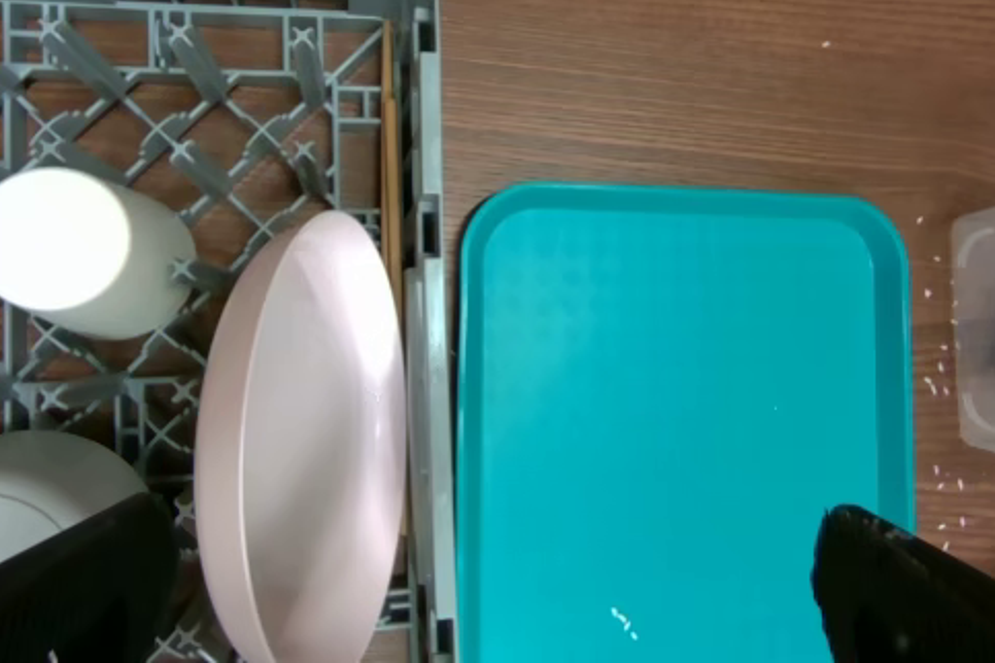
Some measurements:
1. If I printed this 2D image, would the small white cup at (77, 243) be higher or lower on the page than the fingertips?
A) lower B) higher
B
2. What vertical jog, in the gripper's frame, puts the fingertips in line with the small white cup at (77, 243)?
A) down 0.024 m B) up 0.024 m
A
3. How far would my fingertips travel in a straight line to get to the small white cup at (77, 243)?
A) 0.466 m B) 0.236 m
B
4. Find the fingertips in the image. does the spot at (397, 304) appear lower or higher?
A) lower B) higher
B
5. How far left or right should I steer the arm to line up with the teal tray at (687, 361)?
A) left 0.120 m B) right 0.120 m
B
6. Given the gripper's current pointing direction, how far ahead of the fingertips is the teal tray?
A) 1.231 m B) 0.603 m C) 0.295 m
C
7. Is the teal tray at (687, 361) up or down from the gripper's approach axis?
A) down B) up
A
